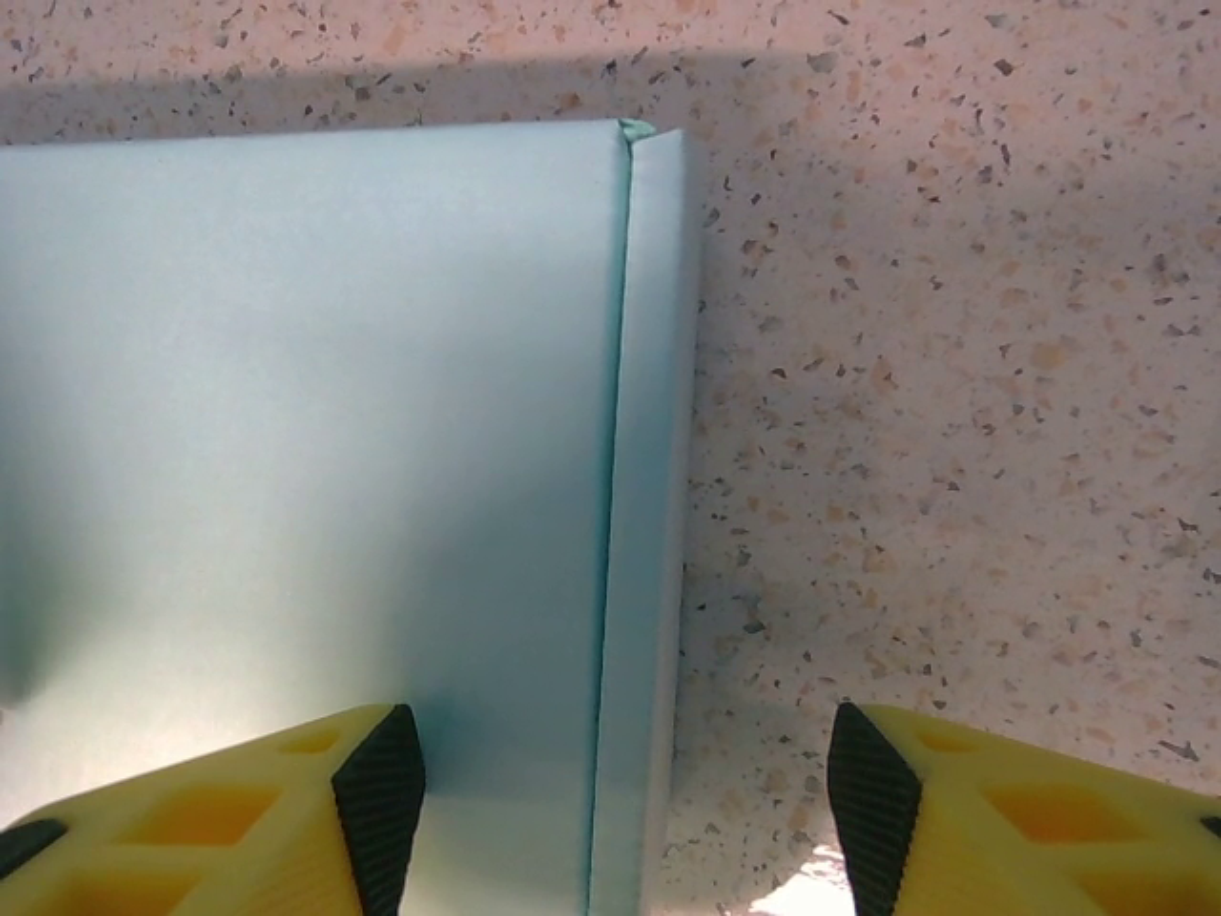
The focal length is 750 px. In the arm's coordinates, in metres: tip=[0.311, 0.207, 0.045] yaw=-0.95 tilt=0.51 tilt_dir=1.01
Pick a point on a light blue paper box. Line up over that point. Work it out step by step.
Light blue paper box: at (346, 392)
Where the gripper would land: (624, 743)
Offset right in the picture ≈ -0.035 m
Offset up in the picture ≈ 0.044 m
Picture right, in the arm's axes = (cos(yaw), sin(yaw)) = (cos(-0.95), sin(-0.95)) = (0.582, -0.813)
Picture up, in the arm's axes = (-sin(yaw), cos(yaw)) = (0.813, 0.582)
Move = offset right × picture right + offset up × picture up = -0.035 × (0.582, -0.813) + 0.044 × (0.813, 0.582) = (0.015, 0.054) m
Goal = tip + move = (0.311, 0.207) + (0.015, 0.054) = (0.326, 0.261) m
Distance to move = √(0.015² + 0.054²) = 0.056 m
Lined up already (within 0.02 m)? 0.056 ≥ 0.02, so no
